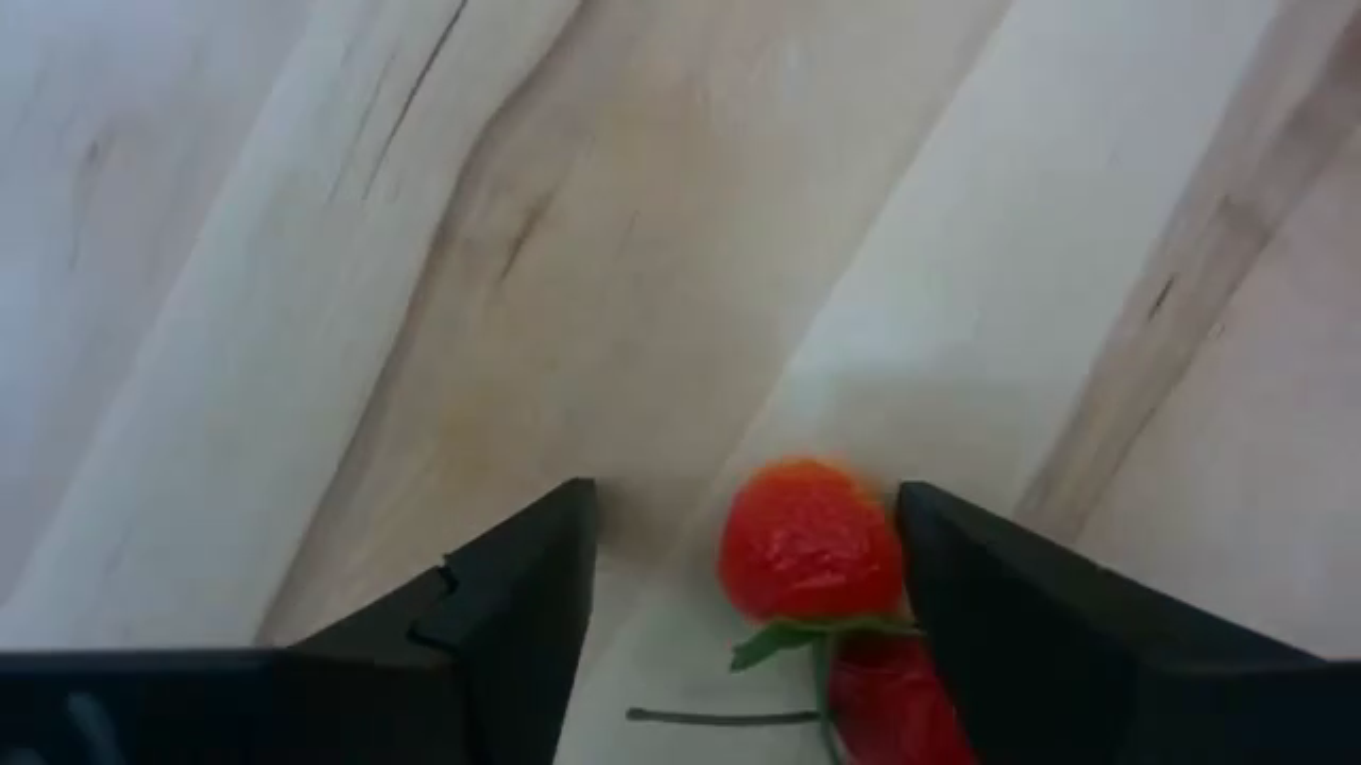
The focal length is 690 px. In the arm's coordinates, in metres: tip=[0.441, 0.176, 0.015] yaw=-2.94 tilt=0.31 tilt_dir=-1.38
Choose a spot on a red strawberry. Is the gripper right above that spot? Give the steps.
Red strawberry: at (809, 540)
Where the gripper would land: (750, 509)
Gap right in the picture ≈ 0.007 m
Gap up in the picture ≈ -0.001 m
Picture right, in the arm's axes = (cos(yaw), sin(yaw)) = (cos(-2.94), sin(-2.94)) = (-0.980, -0.200)
Picture up, in the arm's axes = (-sin(yaw), cos(yaw)) = (0.200, -0.980)
Move = gap right × picture right + gap up × picture up = 0.007 × (-0.980, -0.200) + (-0.001) × (0.200, -0.980) = (-0.007, 0.000) m
Goal = tip + move = (0.441, 0.176) + (-0.007, 0.000) = (0.434, 0.176) m
Distance to move = √((-0.007)² + 0.000²) = 0.007 m
Lined up (within 0.02 m)? 0.007 < 0.02, so yes
